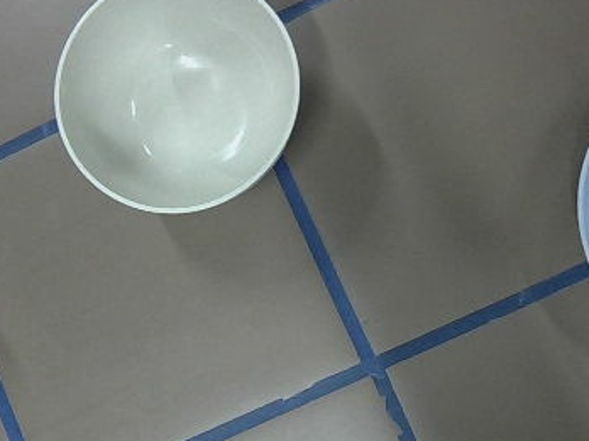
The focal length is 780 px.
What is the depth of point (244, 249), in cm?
52.7
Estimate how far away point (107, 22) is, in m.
0.491
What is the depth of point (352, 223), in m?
0.520
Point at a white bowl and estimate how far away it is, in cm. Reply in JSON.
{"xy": [176, 80], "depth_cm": 53.2}
